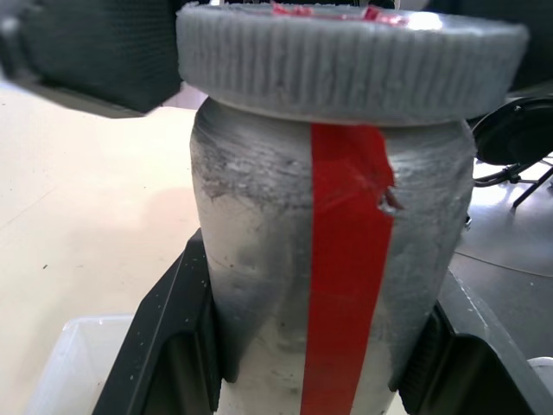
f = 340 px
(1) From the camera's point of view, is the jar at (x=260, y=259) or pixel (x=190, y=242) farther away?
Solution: Pixel (x=190, y=242).
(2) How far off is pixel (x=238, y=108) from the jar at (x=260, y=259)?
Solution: 1 in.
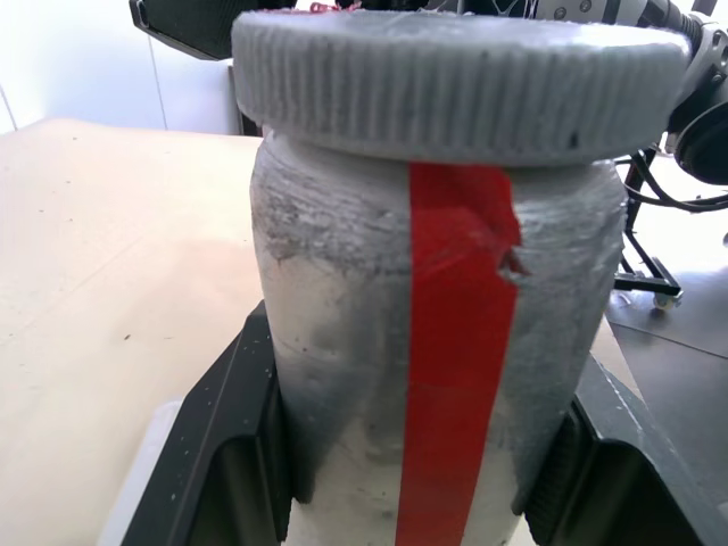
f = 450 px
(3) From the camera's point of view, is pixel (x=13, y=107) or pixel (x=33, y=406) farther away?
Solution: Pixel (x=13, y=107).
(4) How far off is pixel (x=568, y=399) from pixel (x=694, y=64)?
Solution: 11 in.
